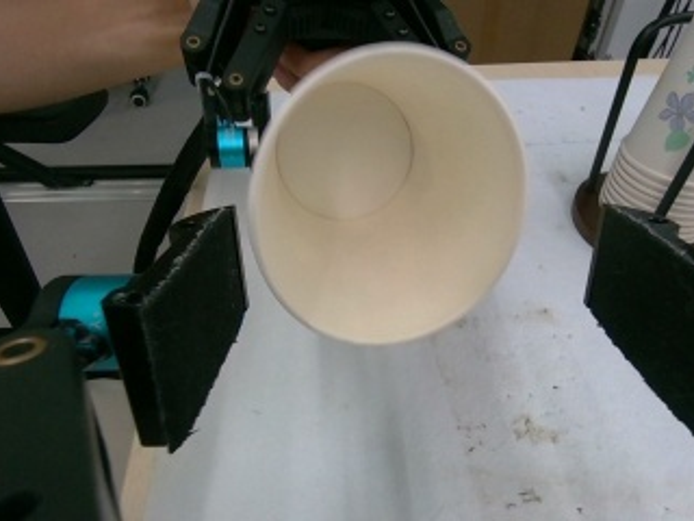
Query: How far is point 40,55 from where the picture was taken? Measure in cm. A rough figure will do.
Result: Approximately 33 centimetres
Query: How far is point 614,33 from where the picture was taken? Measure in cm. A rough figure will do.
Result: Approximately 175 centimetres
Query: How far is point 519,467 from where the picture was taken? Measure in cm. A rough figure will do.
Result: Approximately 21 centimetres
Query: How far is point 42,90 from where the picture was taken? Measure in cm. A rough figure will do.
Result: Approximately 35 centimetres
Query: How far is point 283,194 from where the picture was taken? Measure in cm. A rough figure will do.
Result: Approximately 16 centimetres
Query: How far is point 430,79 from where the picture was taken? Measure in cm. A rough figure will do.
Result: Approximately 12 centimetres
Query: In this picture, how far from the camera is point 348,337? Measure in cm. A rough figure will do.
Result: Approximately 12 centimetres
Query: How far is point 283,194 from point 42,90? Measure in cm. A rough figure will do.
Result: Approximately 29 centimetres
